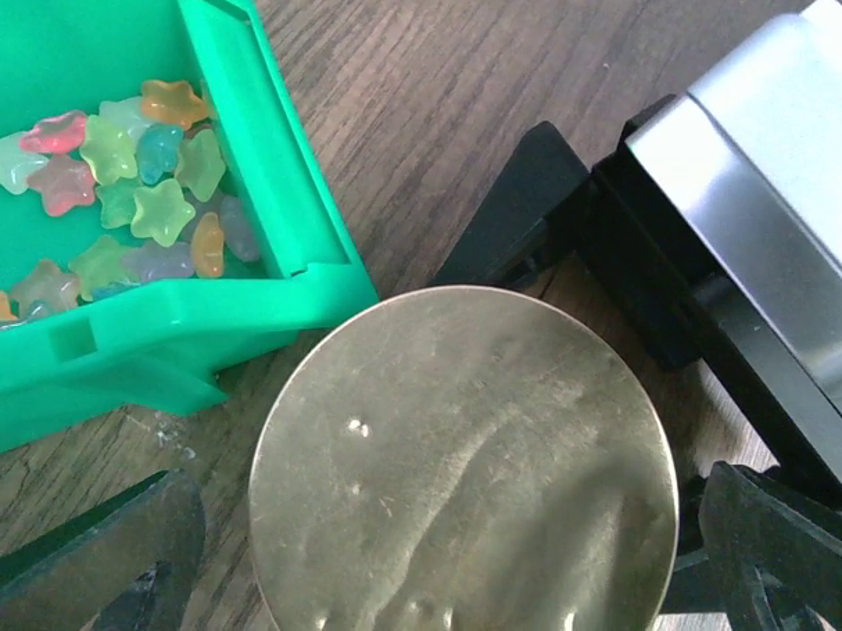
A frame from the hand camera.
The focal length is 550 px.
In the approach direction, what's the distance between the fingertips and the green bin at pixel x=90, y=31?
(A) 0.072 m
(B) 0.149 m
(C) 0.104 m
C

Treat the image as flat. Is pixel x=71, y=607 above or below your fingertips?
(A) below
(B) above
A

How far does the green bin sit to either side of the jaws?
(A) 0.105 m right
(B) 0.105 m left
B

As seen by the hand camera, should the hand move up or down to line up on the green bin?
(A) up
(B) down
A

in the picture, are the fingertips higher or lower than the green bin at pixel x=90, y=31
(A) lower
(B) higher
A

